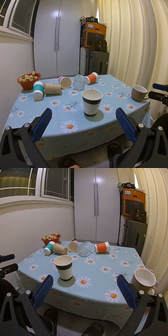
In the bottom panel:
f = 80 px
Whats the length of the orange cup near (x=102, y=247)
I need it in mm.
98 millimetres

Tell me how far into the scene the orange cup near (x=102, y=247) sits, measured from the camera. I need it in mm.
497 millimetres

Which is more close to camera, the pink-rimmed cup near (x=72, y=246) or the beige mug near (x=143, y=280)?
the beige mug

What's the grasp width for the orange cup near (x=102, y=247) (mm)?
63 millimetres

